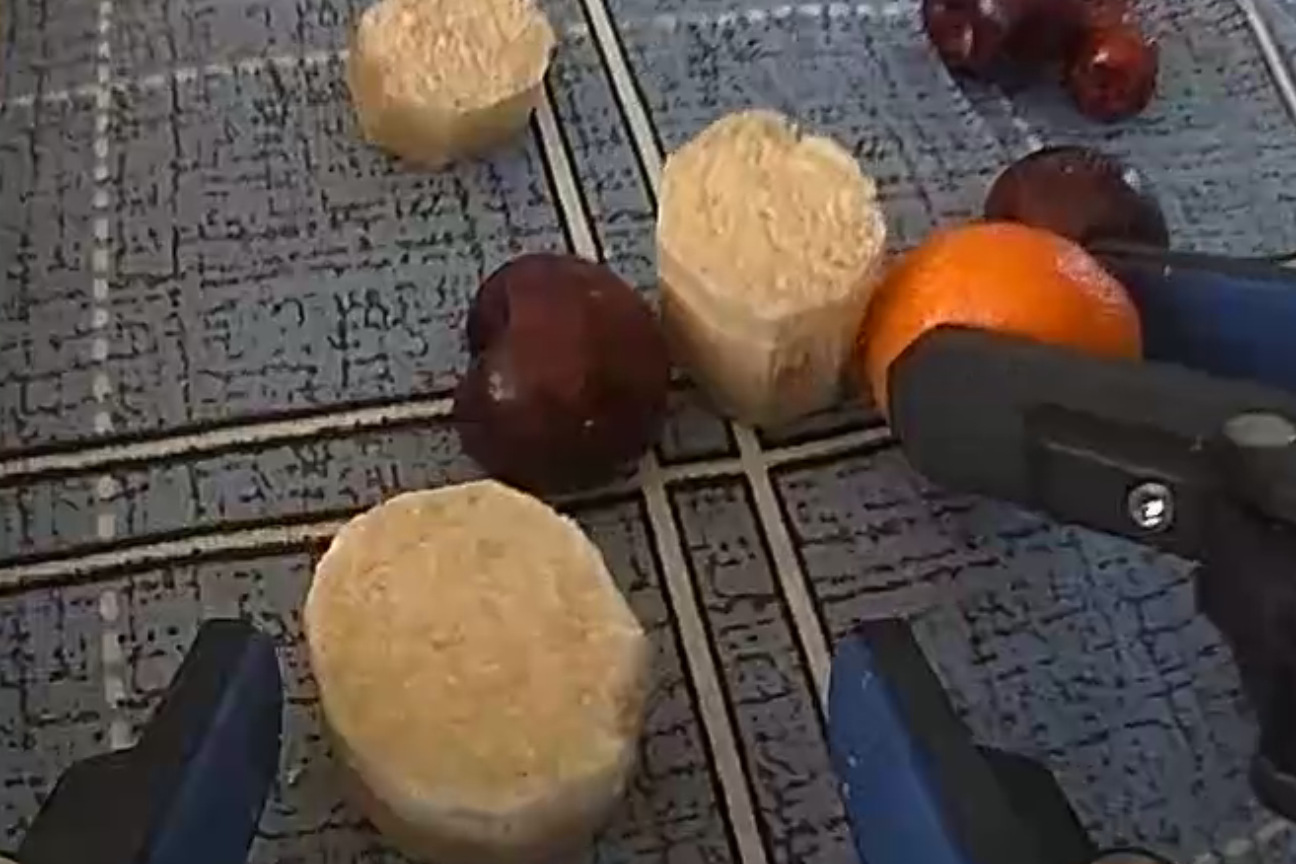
Would a hand coming straight in from the left edge of the frame pass the tan round chunk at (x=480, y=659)'s horizontal position before reaching the orange at (x=1007, y=277)'s?
yes
Which side of the orange at (x=1007, y=277), right or left in the image, would need padding to protect it from a sideways knock against the tan round chunk?
left
